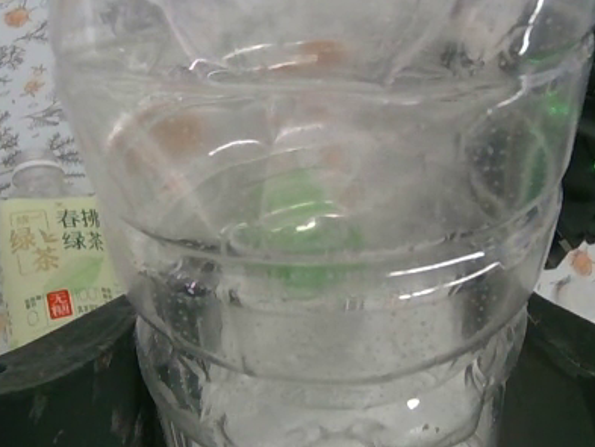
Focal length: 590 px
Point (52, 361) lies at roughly 3.3 inches from the camera.
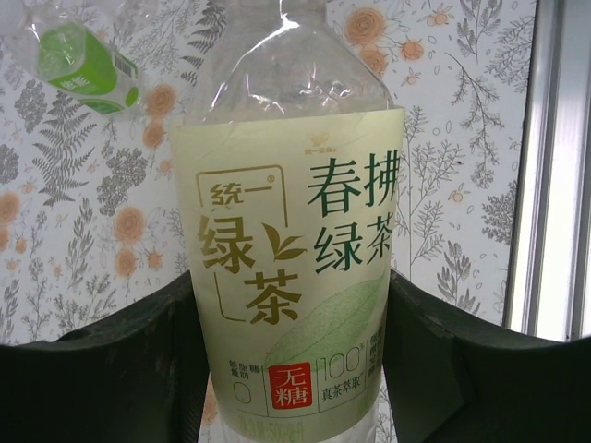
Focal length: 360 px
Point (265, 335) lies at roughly 3.8 inches from the camera.
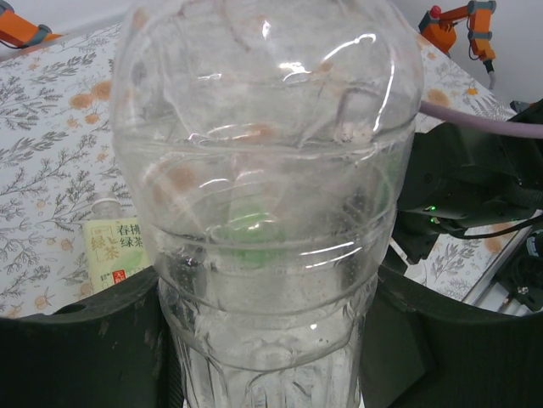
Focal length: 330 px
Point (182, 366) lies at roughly 4.1 inches from the camera.
